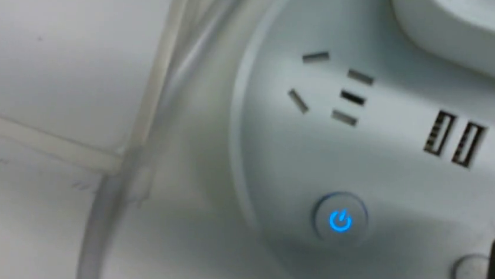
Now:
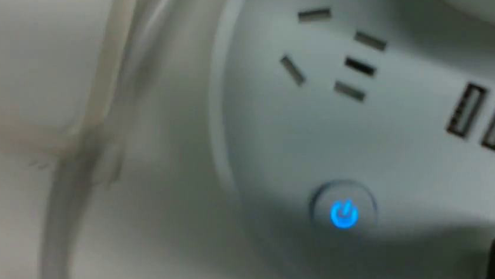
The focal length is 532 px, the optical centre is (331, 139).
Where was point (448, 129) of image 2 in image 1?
[425, 149]
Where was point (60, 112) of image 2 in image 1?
[110, 135]
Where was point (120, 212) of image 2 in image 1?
[150, 227]
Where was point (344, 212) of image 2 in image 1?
[340, 220]
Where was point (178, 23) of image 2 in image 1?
[204, 65]
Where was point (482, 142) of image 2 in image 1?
[453, 160]
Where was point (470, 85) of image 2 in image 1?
[441, 112]
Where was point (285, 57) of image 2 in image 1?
[292, 91]
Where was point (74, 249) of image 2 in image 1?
[108, 260]
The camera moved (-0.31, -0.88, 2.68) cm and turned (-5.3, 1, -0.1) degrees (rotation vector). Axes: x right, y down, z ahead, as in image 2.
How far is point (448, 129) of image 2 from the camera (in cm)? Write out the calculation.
In image 1: (425, 149)
Lens distortion: small
With the camera's turn undone = (425, 149) rotated by (5.3, -1, 0.1) degrees = (416, 100)
Shift in x = 416 - 448 = -32 px
Pixels from centre = 416 - 331 = 85 px
Depth = (focal length × move right - pixels from centre × move ahead) / shift = (532 × (-0.31) - 85 × 2.68) / (-32) = (-164.92 - 227.8) / (-32) = -392.72 / (-32) = 12.3 cm
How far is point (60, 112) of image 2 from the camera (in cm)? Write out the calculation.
In image 1: (110, 135)
Lens distortion: small
With the camera's turn undone = (110, 135) rotated by (5.3, -1, 0.1) degrees = (98, 85)
Shift in x = 98 - 60 = 38 px
Pixels from centre = 98 - 331 = -233 px
Depth = (focal length × move right - pixels from centre × move ahead) / shift = (532 × (-0.31) - (-233) × 2.68) / 38 = (-164.92 - (-624.44)) / 38 = 459.52 / 38 = 12.1 cm
